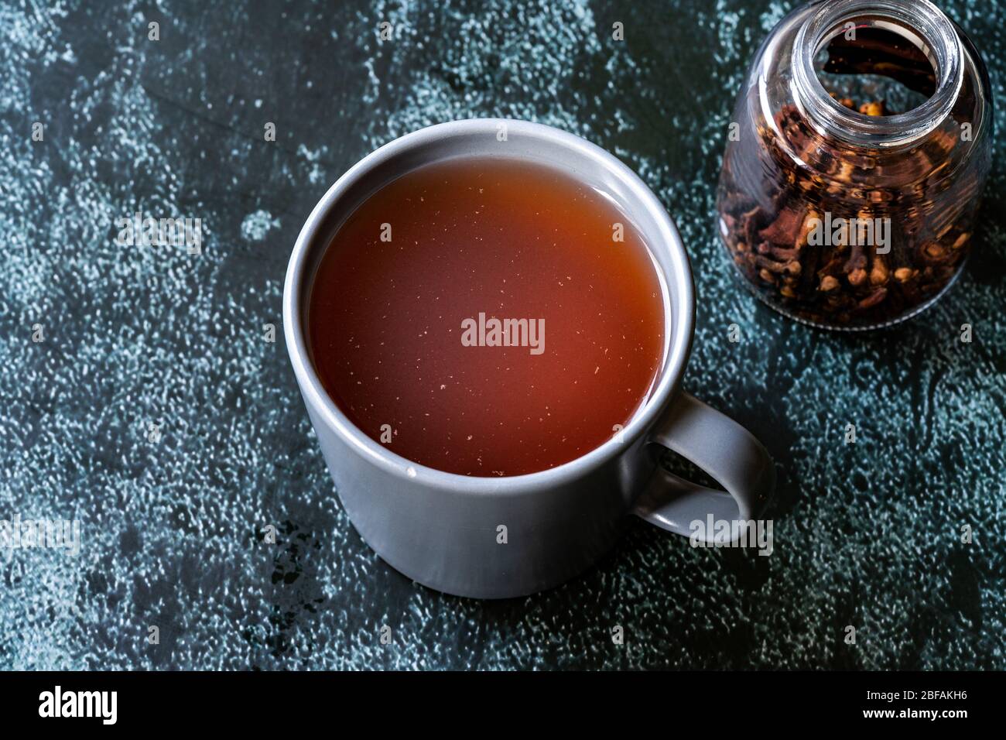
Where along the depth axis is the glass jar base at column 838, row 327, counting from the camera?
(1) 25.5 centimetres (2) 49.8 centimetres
(2)
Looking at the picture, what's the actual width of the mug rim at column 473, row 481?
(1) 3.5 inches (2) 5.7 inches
(1)
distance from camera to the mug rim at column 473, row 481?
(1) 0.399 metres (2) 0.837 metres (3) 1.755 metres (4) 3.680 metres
(1)
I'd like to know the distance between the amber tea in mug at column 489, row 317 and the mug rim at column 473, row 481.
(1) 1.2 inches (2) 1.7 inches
(2)
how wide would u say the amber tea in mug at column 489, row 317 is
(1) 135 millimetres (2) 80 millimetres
(2)
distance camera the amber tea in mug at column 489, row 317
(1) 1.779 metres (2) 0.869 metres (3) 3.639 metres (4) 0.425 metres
(4)
